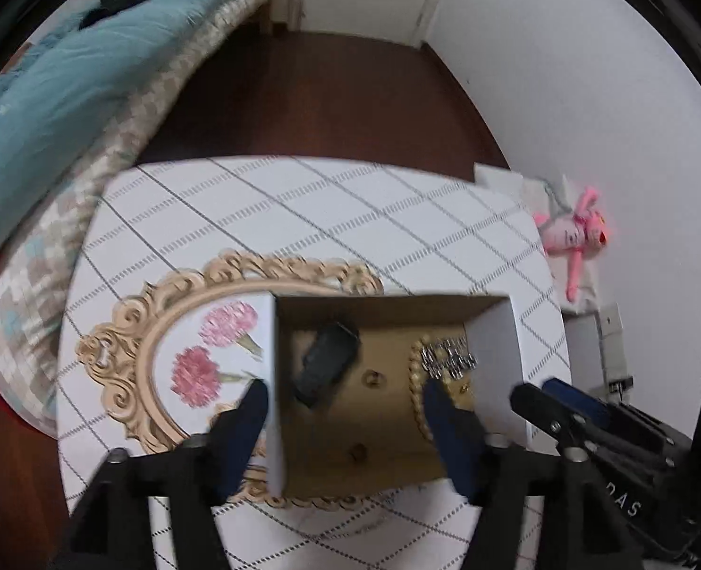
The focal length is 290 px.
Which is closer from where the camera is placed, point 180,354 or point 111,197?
point 180,354

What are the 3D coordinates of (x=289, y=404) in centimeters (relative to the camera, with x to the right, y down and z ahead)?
(-4.6, 9.0, 20.3)

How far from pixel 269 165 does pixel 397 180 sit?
142 mm

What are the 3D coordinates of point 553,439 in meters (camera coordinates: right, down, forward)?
(0.229, 0.166, 0.230)

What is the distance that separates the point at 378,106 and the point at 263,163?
3.375 ft

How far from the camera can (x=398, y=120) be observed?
1051mm

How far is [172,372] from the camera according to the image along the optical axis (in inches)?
7.63

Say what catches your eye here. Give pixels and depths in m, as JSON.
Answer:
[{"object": "oval tray", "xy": [120, 354], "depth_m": 0.187}]

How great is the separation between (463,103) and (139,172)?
1497 mm

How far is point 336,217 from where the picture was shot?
0.904 ft

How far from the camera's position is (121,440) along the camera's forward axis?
0.522ft

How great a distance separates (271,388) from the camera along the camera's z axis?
141 mm

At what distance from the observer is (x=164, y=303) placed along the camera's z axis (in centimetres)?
21.3

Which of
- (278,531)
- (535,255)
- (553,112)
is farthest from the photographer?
(553,112)

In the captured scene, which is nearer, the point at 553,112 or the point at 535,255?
the point at 535,255

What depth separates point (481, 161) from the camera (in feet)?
3.51

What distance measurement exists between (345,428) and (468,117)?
4.893ft

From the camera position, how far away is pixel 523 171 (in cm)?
89.1
